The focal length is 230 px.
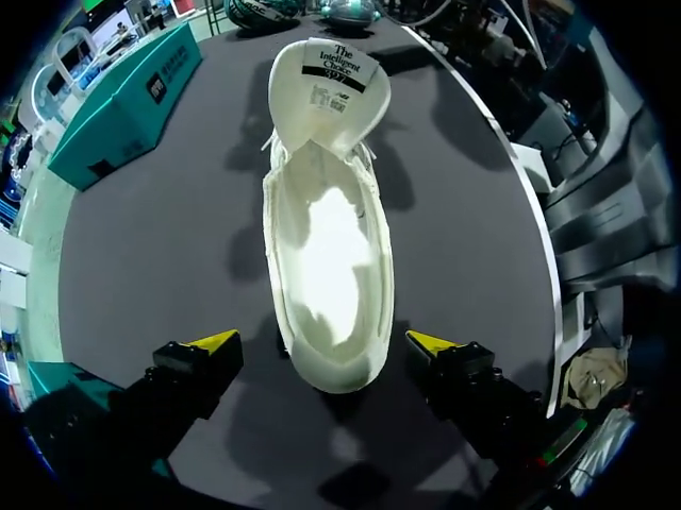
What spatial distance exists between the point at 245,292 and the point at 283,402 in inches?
4.78

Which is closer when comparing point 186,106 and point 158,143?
point 158,143

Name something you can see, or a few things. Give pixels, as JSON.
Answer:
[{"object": "shoe", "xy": [325, 244]}]

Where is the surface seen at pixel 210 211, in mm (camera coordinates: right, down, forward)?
(-148, -51, 239)

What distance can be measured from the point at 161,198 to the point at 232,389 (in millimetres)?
268

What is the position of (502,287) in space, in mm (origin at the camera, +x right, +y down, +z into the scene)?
(212, 41, 221)

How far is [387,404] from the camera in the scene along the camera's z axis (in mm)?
190

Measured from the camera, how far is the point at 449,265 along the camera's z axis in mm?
227

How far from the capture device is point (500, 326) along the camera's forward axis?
0.686ft

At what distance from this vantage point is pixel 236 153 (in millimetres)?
260

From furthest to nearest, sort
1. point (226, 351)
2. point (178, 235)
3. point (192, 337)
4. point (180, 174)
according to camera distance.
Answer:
1. point (180, 174)
2. point (178, 235)
3. point (192, 337)
4. point (226, 351)

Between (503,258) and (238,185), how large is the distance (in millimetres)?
347

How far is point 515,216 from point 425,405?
0.283 m

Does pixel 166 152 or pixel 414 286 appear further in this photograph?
pixel 166 152

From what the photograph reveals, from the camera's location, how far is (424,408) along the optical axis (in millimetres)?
188

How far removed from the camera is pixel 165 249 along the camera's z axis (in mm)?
227

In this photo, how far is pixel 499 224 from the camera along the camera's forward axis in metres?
0.242

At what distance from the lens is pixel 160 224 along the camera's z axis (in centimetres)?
23.5
